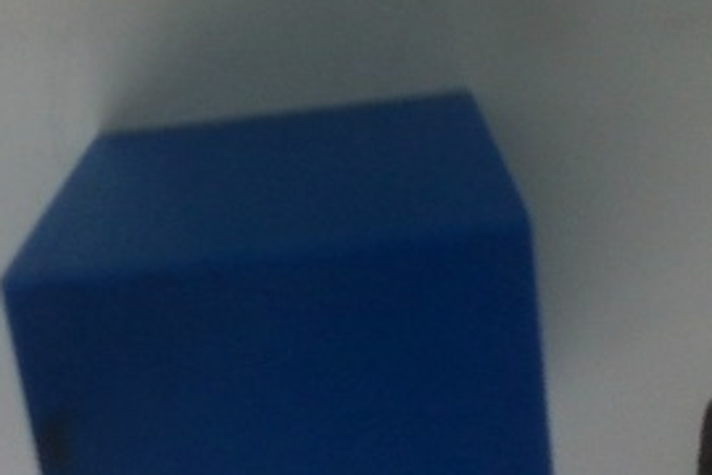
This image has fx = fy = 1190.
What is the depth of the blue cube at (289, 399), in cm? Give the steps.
Actual span: about 5.3 cm
Opposite edges: (33, 422), (542, 377)
Apparent span = sqrt((542 - 33)^2 + (422 - 377)^2) = 511 px
Depth = focal length * actual span / apparent span = 1190 * 5.3 / 511 = 12.3 cm
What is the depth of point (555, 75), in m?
0.17
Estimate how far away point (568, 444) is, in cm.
18.6
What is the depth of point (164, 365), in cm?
12.1
